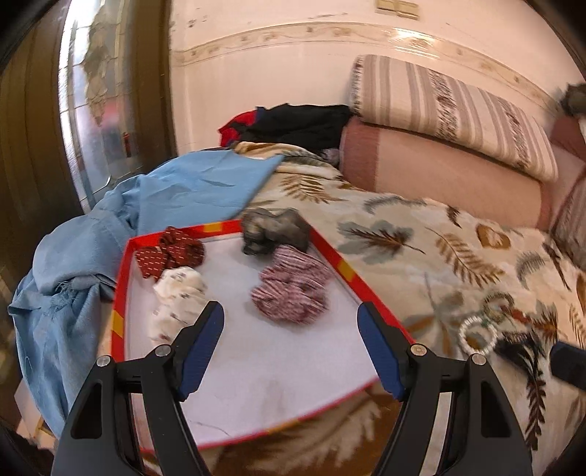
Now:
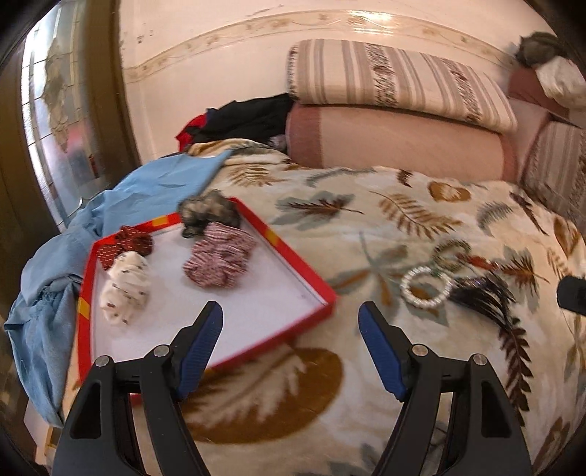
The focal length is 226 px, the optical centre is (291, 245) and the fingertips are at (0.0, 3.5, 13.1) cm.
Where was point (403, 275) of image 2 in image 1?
[461, 323]
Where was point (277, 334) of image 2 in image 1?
[363, 385]
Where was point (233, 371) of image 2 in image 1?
[312, 418]
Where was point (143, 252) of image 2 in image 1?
[193, 263]
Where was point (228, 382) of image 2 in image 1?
[304, 428]
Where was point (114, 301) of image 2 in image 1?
[169, 333]
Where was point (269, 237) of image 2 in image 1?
[342, 270]
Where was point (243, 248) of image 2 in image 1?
[319, 280]
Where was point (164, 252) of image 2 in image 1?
[218, 266]
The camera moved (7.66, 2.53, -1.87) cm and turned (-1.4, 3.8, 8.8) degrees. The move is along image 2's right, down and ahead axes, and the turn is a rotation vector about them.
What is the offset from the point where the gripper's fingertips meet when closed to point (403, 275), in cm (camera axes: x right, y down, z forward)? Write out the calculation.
Same point in image 1: (461, 323)
Lens distortion: too large to triangulate
Depth ≈ 25.0 cm
Right of the camera ≈ 13.7 cm
Down from the camera ≈ 3.7 cm
From the fingertips = (right, down, depth) - fingertips = (13.7, 3.7, 25.0) - (0.0, 3.5, 13.1) = (13.7, 0.2, 11.9) cm
Would the fingertips close on that exact spot? no
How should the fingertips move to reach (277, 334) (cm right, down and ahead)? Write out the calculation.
Same point in image 1: (363, 385)
Lens distortion: too large to triangulate
Depth ≈ 17.2 cm
Right of the camera ≈ -1.2 cm
Down from the camera ≈ 7.3 cm
From the fingertips = (right, down, depth) - fingertips = (-1.2, 7.3, 17.2) - (0.0, 3.5, 13.1) = (-1.2, 3.8, 4.1) cm
Would the fingertips close on that exact spot? no
